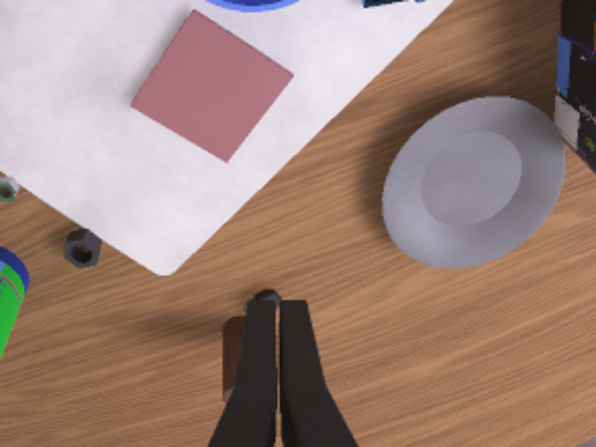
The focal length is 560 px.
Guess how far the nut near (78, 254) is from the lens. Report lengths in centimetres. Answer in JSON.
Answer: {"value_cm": 40.0}
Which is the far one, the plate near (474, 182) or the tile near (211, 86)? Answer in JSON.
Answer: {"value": "plate"}
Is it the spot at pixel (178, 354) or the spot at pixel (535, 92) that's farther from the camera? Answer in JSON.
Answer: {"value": "spot at pixel (178, 354)"}
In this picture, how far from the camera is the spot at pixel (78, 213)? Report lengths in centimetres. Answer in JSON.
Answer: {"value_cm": 38.5}
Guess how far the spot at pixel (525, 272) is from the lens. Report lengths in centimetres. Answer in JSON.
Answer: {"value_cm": 46.9}
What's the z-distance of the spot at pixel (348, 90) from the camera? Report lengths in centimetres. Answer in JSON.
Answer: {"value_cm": 35.2}
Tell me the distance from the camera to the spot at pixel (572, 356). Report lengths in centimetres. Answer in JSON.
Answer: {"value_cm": 55.6}
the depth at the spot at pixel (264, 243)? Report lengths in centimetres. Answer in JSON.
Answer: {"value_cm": 41.8}
